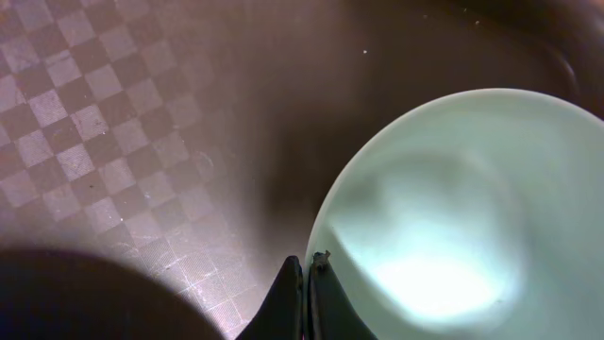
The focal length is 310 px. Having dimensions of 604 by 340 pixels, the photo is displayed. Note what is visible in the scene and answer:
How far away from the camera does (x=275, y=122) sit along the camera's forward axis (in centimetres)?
13.6

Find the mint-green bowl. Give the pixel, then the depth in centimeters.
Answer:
(444,217), 13.3 centimeters

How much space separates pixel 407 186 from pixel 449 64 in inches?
2.43

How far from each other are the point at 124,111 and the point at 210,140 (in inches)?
1.54

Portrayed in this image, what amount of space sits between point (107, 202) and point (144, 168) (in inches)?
0.86

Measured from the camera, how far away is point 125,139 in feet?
0.433

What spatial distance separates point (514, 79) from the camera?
14.4 centimetres

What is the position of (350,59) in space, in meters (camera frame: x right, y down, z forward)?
(0.023, -0.050, 0.138)

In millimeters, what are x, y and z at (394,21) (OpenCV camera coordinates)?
(44, -67, 139)

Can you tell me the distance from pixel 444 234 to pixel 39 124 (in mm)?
181

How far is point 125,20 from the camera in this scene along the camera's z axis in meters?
0.131

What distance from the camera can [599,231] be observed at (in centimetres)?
11.6

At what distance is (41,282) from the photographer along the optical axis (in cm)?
13.0

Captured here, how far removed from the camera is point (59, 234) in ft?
0.427

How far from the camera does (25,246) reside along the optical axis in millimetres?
129
